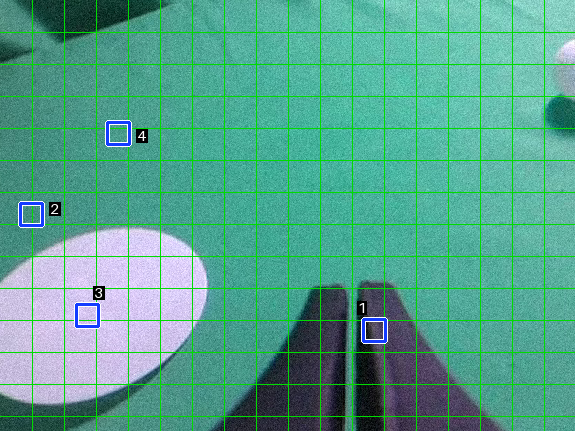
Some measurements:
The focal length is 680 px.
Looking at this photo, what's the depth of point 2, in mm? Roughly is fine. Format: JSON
{"result_mm": 466}
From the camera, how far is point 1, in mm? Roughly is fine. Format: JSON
{"result_mm": 99}
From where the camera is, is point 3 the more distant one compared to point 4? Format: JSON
{"result": false}
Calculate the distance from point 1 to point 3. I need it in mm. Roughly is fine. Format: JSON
{"result_mm": 296}
